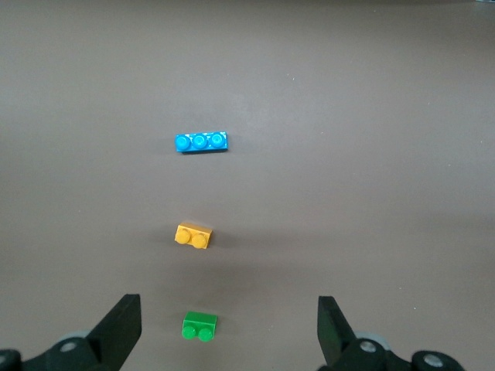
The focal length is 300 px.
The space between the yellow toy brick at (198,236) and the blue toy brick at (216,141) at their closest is 5.4 inches.
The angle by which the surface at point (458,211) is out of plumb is 90°.
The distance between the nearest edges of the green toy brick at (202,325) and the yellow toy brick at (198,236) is 5.8 inches.
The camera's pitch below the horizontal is 86°.
